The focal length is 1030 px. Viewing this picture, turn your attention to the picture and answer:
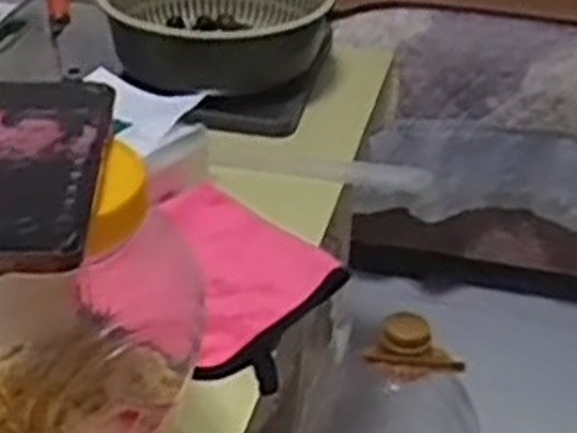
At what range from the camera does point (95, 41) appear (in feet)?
3.393

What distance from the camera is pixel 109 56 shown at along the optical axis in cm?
101.2

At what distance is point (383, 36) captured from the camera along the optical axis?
143.8cm

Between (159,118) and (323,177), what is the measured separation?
15.9 cm

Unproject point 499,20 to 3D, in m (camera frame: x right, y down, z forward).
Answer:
(0.268, -0.249, 1.323)

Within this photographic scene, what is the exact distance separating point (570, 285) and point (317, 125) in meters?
0.580

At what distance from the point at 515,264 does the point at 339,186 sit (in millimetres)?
732

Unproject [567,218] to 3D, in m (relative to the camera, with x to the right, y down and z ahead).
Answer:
(0.380, 0.002, 1.425)

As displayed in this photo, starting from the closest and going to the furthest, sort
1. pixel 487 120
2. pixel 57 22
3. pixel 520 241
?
1. pixel 57 22
2. pixel 487 120
3. pixel 520 241

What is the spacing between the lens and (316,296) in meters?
0.687

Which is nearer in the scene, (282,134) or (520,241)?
(282,134)

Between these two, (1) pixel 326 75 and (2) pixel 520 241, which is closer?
(1) pixel 326 75

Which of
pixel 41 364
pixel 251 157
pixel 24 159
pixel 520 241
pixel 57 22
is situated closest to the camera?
pixel 24 159

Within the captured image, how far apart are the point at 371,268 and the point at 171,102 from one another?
819 millimetres

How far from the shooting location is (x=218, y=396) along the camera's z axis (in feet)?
2.084

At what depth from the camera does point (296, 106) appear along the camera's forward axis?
0.934m

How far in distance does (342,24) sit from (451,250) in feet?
1.197

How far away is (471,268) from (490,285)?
5.5cm

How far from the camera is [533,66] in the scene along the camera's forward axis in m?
1.328

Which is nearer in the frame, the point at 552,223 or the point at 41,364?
the point at 41,364

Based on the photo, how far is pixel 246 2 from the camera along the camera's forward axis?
1141 millimetres

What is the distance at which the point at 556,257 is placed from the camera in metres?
1.489

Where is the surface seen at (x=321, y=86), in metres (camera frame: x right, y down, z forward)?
(0.035, -0.139, 1.106)
